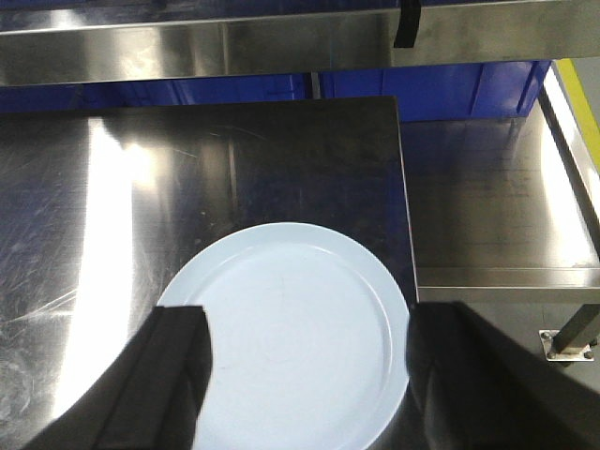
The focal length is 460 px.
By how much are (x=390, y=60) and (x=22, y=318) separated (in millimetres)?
382

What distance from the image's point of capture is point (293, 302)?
1.149 ft

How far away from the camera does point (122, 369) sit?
0.281 feet

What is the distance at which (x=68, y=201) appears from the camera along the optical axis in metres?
0.441

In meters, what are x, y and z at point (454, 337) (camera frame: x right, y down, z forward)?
(0.032, 0.027, 0.097)

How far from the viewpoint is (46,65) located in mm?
452

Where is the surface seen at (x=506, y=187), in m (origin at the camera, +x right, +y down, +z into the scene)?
(0.414, -0.041, 0.935)

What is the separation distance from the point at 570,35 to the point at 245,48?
28.5cm

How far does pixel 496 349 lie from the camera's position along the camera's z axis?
8.8cm

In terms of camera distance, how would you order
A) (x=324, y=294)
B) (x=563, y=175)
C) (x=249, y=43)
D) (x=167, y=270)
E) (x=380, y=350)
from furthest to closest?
(x=563, y=175) → (x=249, y=43) → (x=167, y=270) → (x=324, y=294) → (x=380, y=350)

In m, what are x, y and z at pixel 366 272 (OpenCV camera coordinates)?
(0.050, 0.049, 0.351)

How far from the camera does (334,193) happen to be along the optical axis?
1.365 feet

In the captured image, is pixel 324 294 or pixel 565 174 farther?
pixel 565 174

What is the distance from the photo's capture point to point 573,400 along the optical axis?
7.3 cm

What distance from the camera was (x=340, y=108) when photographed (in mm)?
486

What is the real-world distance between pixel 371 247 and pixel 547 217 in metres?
0.644

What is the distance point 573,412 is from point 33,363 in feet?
1.210

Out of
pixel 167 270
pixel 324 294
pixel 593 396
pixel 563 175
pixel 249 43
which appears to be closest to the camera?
pixel 593 396

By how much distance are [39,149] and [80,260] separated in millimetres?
164

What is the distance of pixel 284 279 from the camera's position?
0.363 m

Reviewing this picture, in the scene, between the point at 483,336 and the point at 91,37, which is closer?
the point at 483,336

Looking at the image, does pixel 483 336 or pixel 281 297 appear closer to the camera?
pixel 483 336

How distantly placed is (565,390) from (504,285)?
0.785 m
